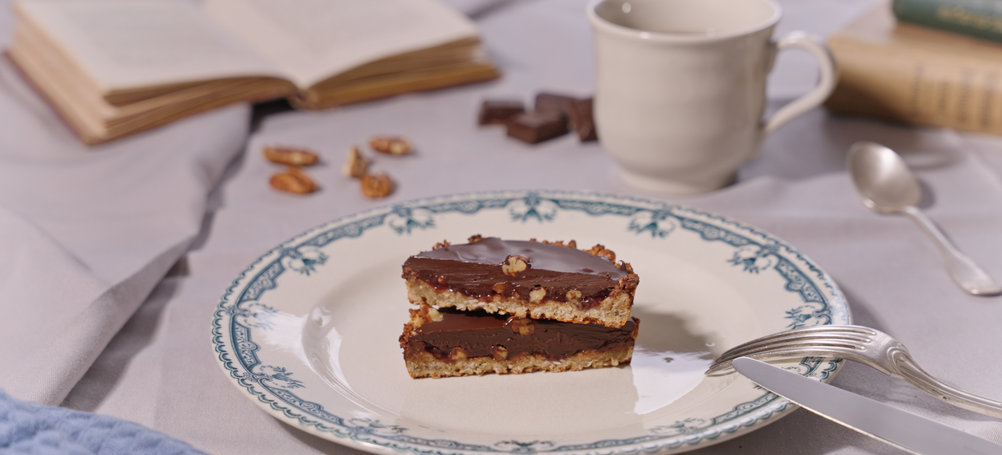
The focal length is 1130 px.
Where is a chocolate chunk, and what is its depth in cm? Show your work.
Position in the image: (537, 126)
Opposite edges: (508, 128), (566, 124)
Span in the image = √((566 − 508)² + (128 − 124)²) = 58 px
True span ≈ 3.1 cm
Depth = focal length × true span ÷ span in the image = 1130 × 3.1 ÷ 58 = 60.4 cm
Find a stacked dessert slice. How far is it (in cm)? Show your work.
Position in the image: (516, 308)
Opposite edges: (412, 312), (632, 304)
Span in the image = √((632 − 412)² + (312 − 304)²) = 220 px
True span ≈ 7.7 cm
Depth = focal length × true span ÷ span in the image = 1130 × 7.7 ÷ 220 = 39.5 cm
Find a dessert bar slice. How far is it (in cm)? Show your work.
Position in the image: (508, 343)
Opposite edges: (400, 343), (632, 345)
Span in the image = √((632 − 400)² + (345 − 343)²) = 232 px
True span ≈ 8.1 cm
Depth = focal length × true span ÷ span in the image = 1130 × 8.1 ÷ 232 = 39.5 cm
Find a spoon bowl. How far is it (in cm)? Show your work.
Position in the image: (883, 177)
Opposite edges: (851, 146), (910, 204)
Span in the image = √((910 − 851)² + (204 − 146)²) = 83 px
True span ≈ 3.8 cm
Depth = focal length × true span ÷ span in the image = 1130 × 3.8 ÷ 83 = 51.7 cm
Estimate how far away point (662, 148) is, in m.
0.518
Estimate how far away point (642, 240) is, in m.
0.458
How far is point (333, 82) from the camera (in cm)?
65.2
